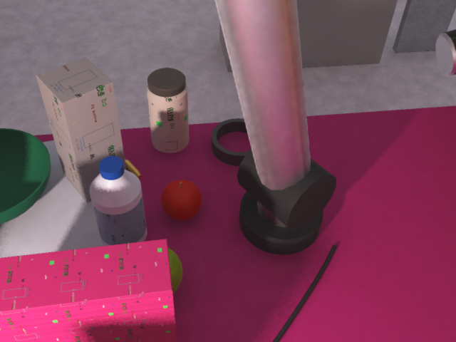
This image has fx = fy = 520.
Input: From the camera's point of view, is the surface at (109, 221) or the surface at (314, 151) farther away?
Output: The surface at (314, 151).
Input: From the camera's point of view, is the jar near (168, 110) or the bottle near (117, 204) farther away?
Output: The jar.
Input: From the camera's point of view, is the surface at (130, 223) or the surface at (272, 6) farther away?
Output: The surface at (130, 223).
